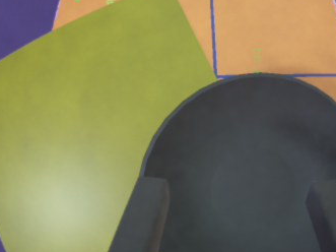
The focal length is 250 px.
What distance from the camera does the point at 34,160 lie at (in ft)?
0.716

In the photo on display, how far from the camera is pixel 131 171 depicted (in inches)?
8.22

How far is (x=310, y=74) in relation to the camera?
20.5cm

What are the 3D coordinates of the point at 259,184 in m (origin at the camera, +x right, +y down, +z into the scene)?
(0.072, 0.049, 0.194)

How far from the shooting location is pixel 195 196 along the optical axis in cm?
19.6

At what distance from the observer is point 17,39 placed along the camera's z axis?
1.878ft

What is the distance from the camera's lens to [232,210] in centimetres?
19.3

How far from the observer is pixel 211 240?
0.613 ft

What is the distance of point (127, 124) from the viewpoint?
214 millimetres

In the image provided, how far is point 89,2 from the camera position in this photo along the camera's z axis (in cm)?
23.6
